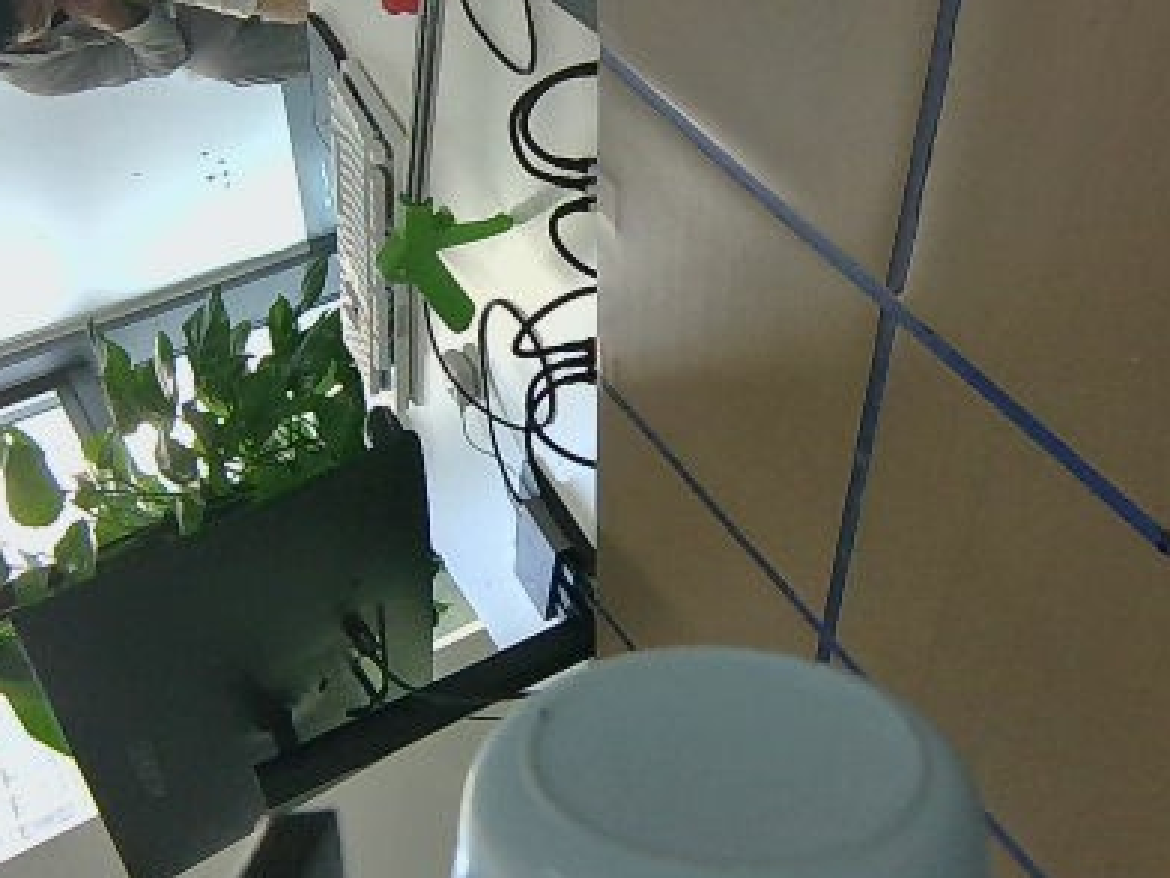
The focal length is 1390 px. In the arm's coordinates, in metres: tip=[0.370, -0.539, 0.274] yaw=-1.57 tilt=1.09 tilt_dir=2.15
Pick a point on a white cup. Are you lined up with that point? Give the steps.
White cup: at (726, 849)
Going straight down, the gripper lands at: (759, 834)
Gap right in the image ≈ 0.007 m (measured in the arm's xy plane; from this camera angle, the point appears left of the landing spot)
Gap up in the image ≈ 0.012 m
Image right, in the arm's axes = (cos(yaw), sin(yaw)) = (cos(-1.57), sin(-1.57)) = (0.001, -1.000)
Image up, in the arm's axes = (-sin(yaw), cos(yaw)) = (1.000, 0.001)
Move = gap right × image right + gap up × image up = 0.007 × (0.001, -1.000) + 0.012 × (1.000, 0.001) = (0.012, -0.007) m
Goal = tip + move = (0.370, -0.539) + (0.012, -0.007) = (0.382, -0.546) m
Distance to move = √(0.012² + (-0.007)²) = 0.014 m
Lined up (within 0.02 m)? 0.014 < 0.02, so yes
